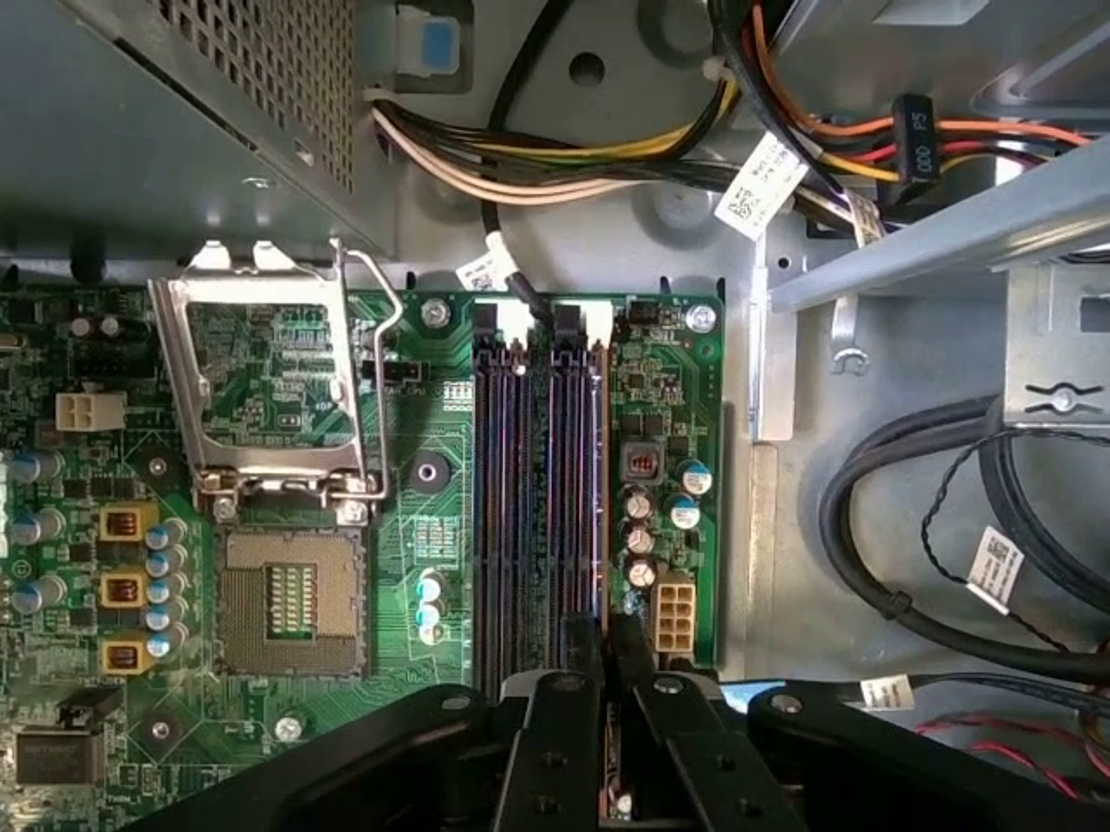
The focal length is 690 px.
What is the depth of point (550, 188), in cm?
18.6
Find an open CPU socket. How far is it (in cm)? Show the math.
Position in the image: (287, 598)
Endpoints: (219, 602), (365, 602)
Apparent size = 365 − 219 = 146 px
Actual size ≈ 4.0 cm
Depth = focal length × actual size ÷ apparent size = 690 × 4.0 ÷ 146 = 18.9 cm
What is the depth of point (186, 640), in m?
0.19
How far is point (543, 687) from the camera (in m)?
0.12
